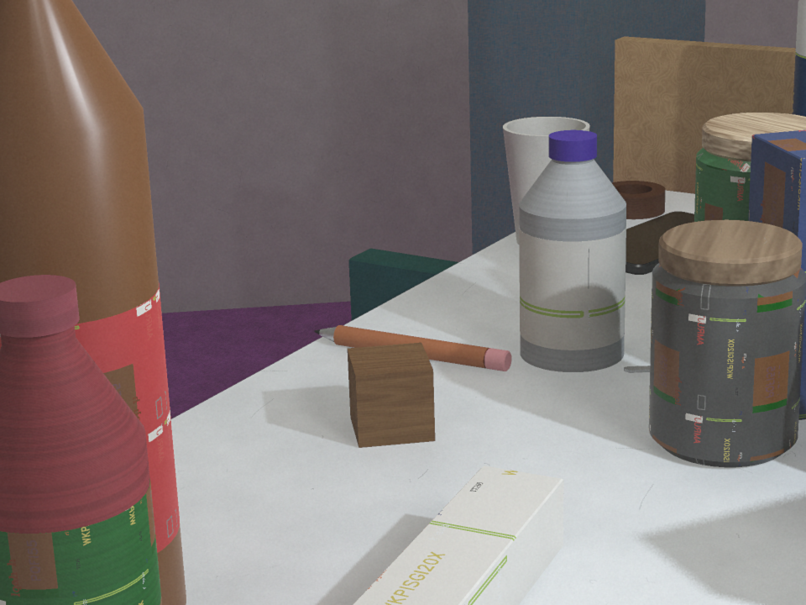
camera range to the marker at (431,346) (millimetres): 1002
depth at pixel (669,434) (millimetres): 851
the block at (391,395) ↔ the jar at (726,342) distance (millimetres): 189
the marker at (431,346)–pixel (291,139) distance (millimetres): 2659
